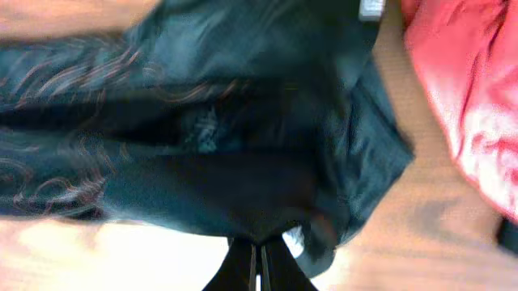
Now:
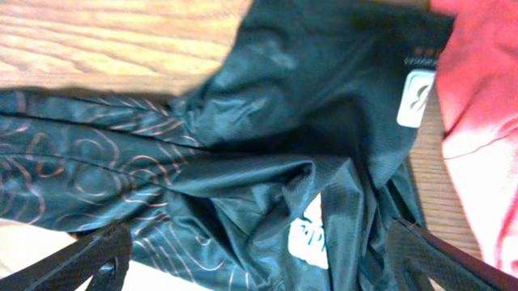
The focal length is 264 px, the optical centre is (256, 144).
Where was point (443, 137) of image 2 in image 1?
[403, 27]
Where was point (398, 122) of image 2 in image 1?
[360, 14]
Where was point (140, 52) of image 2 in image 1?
out of view
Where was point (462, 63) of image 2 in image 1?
out of view
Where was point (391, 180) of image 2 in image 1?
[359, 80]
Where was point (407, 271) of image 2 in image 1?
on the gripper
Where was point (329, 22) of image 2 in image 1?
out of view
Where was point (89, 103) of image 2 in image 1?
[27, 52]
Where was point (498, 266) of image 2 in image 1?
[461, 142]
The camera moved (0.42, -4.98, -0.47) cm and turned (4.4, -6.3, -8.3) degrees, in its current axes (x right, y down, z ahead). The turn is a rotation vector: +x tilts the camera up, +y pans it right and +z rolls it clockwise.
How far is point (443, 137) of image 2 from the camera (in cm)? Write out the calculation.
Match in image 1: (403, 27)
Lens distortion: small
With the camera's turn undone = (403, 27) rotated by (-4.4, 6.3, 8.3) degrees = (454, 68)
Disparity in y = 68 - 137 = -69 px
Pixels from centre = 68 - 144 = -76 px
Depth = (focal length · move down - pixels from centre · move ahead) / disparity = (264 · (-4.98) - (-76) · (-0.47)) / (-69) = (-1314.72 - 35.72) / (-69) = -1350.44 / (-69) = 19.6 cm
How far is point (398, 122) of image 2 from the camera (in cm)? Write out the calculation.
Match in image 1: (360, 14)
Lens distortion: small
With the camera's turn undone = (360, 14) rotated by (-4.4, 6.3, 8.3) degrees = (408, 51)
Disparity in y = 51 - 122 = -71 px
Pixels from centre = 51 - 144 = -93 px
Depth = (focal length · move down - pixels from centre · move ahead) / disparity = (264 · (-4.98) - (-93) · (-0.47)) / (-71) = (-1314.72 - 43.71) / (-71) = -1358.43 / (-71) = 19.1 cm
